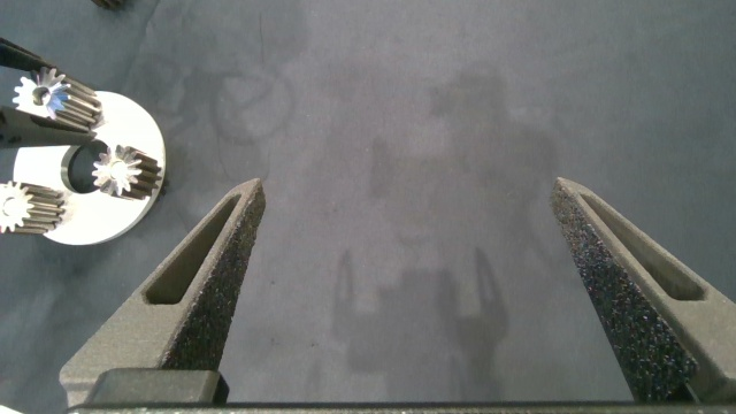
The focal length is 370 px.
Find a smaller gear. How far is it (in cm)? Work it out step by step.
Position in the image: (127, 173)
Edges: (122, 197), (131, 147)
Size in the image = sqrt((131 - 122)^2 + (197 - 147)^2) = 51 px
Real size ≈ 4.1 cm
Depth = focal length * real size / size in the image = 370 * 4.1 / 51 = 29.7 cm
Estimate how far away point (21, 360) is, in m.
0.312
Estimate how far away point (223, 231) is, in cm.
9.7
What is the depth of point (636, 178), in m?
0.284
